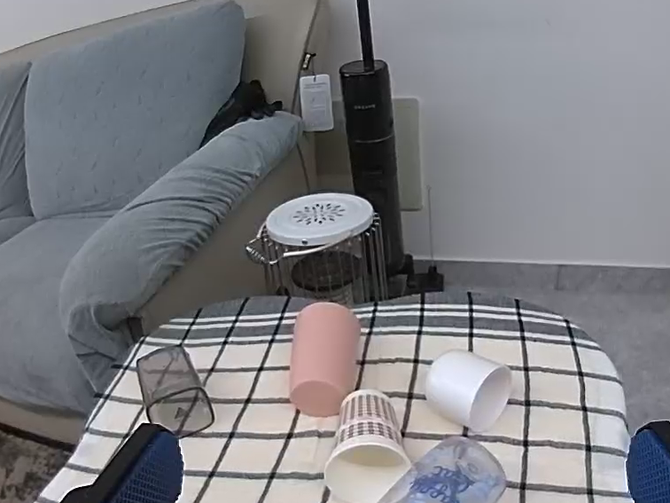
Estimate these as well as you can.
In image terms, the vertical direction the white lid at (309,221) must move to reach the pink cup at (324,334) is down.
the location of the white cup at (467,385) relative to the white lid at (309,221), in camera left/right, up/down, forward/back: 20.7cm right, 18.4cm down and 38.2cm back
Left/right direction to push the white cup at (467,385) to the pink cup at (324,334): left.
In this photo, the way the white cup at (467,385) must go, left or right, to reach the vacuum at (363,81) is left.
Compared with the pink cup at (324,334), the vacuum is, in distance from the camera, farther.
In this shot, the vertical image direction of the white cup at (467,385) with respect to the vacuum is down.
